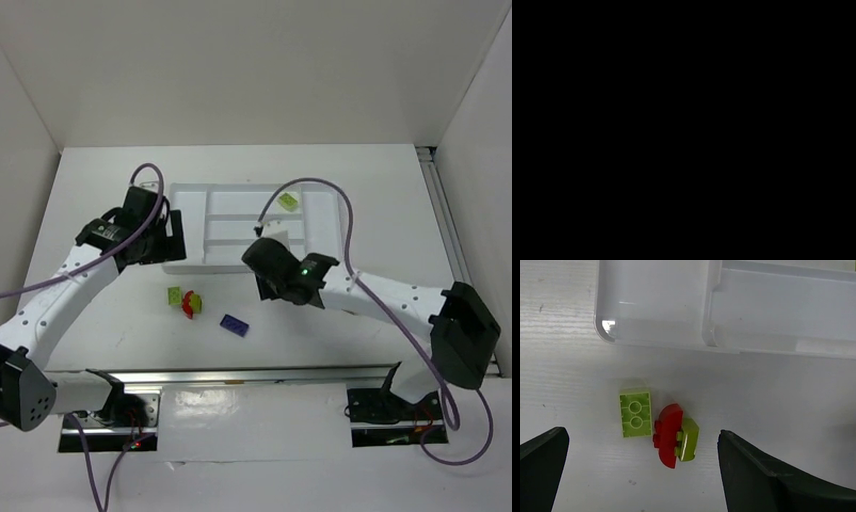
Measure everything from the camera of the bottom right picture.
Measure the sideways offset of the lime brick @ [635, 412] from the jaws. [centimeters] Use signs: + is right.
-1.1
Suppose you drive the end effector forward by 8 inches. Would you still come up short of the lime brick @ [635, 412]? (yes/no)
no
